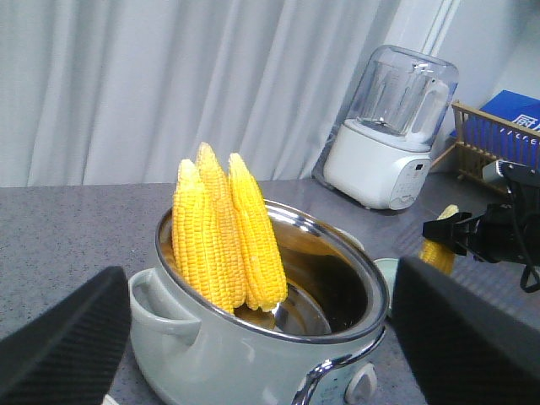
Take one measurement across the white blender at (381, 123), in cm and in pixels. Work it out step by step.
Actual size ≈ 20.7 cm
Edge pixels: (349, 110), (431, 145)
Apparent size = √((431 - 349)² + (145 - 110)²) = 89 px
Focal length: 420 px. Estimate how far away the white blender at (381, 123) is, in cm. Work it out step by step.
Distance = focal length · actual size / apparent size = 420 · 20.7 / 89 = 97.7 cm
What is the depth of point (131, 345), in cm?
42.9
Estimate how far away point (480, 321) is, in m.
0.084
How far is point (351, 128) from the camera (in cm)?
98.9
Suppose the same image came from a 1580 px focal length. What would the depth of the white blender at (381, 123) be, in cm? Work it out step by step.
Distance = focal length · actual size / apparent size = 1580 · 20.7 / 89 = 367.5 cm
